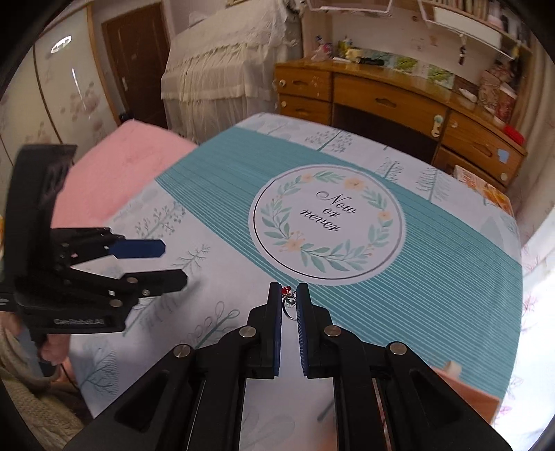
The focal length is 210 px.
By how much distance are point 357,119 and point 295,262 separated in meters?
0.837

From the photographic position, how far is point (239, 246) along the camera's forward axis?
245 millimetres

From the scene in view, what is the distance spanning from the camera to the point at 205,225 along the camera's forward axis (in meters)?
0.269

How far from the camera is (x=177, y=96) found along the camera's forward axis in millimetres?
1350

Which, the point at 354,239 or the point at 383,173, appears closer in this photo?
the point at 354,239

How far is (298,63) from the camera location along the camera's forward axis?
0.766 metres

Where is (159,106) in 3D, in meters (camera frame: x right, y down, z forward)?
(-1.721, -1.788, 2.065)

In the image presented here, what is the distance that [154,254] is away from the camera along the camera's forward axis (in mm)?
174

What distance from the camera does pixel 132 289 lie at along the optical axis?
0.106 meters

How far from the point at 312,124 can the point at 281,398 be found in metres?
0.489

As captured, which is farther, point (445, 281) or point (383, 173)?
point (383, 173)

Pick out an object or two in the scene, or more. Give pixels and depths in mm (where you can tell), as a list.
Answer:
- red stone (286, 291)
- pink bed (114, 173): 688 mm

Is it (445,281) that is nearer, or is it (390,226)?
(445,281)

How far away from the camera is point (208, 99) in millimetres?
1153

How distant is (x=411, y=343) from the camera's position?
161mm

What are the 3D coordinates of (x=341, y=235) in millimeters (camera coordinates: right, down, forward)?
(64, -4, 243)

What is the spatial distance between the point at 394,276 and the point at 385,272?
0.011 metres

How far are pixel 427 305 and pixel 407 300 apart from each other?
0.086 ft
